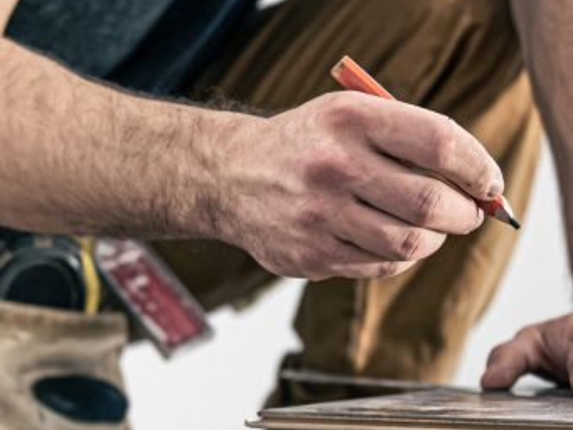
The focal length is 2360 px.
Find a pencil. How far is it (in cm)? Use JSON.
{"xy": [374, 88], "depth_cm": 131.5}
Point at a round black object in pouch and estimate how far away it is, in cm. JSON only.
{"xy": [27, 270], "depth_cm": 168.3}
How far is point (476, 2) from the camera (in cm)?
179.1
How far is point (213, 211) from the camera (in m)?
1.360
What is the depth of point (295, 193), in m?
1.309
